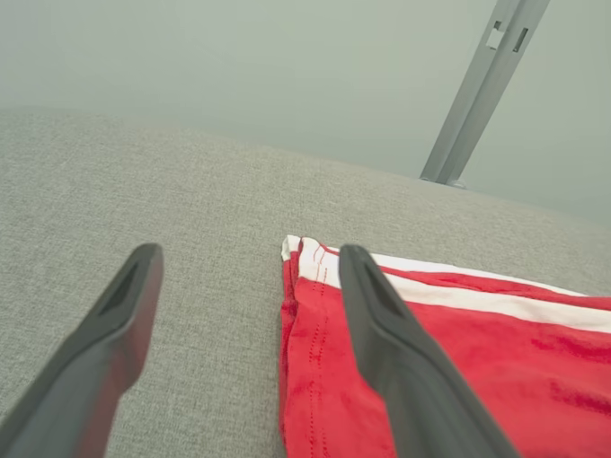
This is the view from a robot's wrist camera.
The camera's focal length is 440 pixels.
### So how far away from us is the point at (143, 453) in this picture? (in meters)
0.163

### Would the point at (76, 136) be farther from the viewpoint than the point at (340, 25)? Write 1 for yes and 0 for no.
0

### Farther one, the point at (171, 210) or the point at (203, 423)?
point at (171, 210)

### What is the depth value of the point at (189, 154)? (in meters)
0.363

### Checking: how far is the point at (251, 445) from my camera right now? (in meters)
0.179

